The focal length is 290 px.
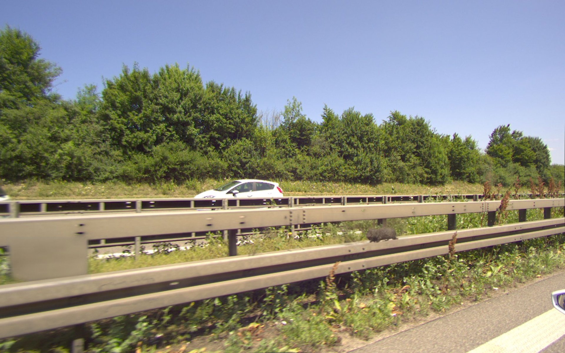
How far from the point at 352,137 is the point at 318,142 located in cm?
445

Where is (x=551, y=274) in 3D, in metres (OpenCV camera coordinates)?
(4.36, 1.50, 4.72)

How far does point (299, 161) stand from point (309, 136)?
4.08 m

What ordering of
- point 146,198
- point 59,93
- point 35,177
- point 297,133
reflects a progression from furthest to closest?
point 297,133 > point 59,93 > point 35,177 > point 146,198

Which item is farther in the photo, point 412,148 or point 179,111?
point 412,148

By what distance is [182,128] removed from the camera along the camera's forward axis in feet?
86.3

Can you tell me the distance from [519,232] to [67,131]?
87.5ft

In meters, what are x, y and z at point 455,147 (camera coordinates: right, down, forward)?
(27.17, -4.79, 45.94)

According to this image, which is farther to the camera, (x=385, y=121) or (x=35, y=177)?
(x=385, y=121)

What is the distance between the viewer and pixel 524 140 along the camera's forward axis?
57254mm

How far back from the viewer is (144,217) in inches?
96.1

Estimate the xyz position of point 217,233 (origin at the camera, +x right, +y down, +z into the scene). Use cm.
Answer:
(-68, 53, 294)

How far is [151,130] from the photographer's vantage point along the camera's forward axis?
25.0 m

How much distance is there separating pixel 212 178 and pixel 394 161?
25.3m

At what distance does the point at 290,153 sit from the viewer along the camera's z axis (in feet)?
106

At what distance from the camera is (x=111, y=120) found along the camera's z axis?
24.8 m

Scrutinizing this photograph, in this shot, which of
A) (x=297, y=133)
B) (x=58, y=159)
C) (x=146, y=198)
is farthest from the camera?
(x=297, y=133)

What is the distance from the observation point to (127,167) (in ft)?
74.2

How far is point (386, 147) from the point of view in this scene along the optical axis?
4026 cm

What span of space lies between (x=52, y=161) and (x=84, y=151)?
2.27 metres

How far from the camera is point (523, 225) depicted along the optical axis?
552 centimetres

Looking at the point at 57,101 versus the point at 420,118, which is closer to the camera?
the point at 57,101

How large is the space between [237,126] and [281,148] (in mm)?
5459
